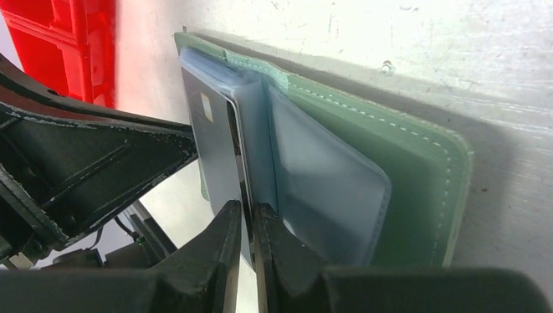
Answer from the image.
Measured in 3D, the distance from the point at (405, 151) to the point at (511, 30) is 1.3 in.
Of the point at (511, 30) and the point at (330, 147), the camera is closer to the point at (511, 30).
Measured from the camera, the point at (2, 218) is 6.2 in away.
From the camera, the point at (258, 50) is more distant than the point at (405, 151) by 1.9 in.
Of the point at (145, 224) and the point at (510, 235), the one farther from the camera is the point at (145, 224).
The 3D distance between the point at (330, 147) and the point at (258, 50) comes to 2.1 in.
